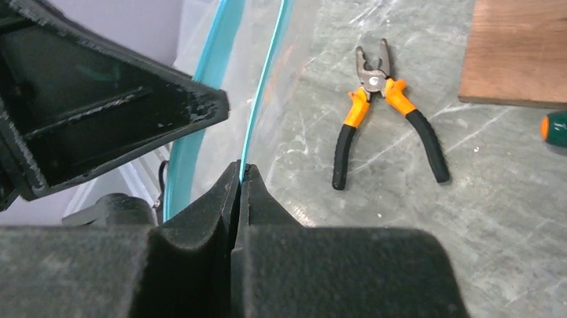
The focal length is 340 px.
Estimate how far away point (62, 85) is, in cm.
13.0
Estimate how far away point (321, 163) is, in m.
0.330
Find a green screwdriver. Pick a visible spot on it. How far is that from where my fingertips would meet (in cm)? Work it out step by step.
Where the fingertips would meet: pixel (243, 170), depth ≈ 14.9 cm
Green screwdriver: pixel (563, 122), depth ≈ 21.0 cm
Ahead = object depth - fingertip depth = 21.0 - 14.9 = 6.1 cm
Right of the fingertips ≈ 19.7 cm
Down from the fingertips ≈ -2.2 cm
Straight-line distance = √(ahead² + right² + down²) = √(6.1² + 19.7² + (-2.2)²) = 20.7 cm
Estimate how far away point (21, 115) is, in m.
0.121
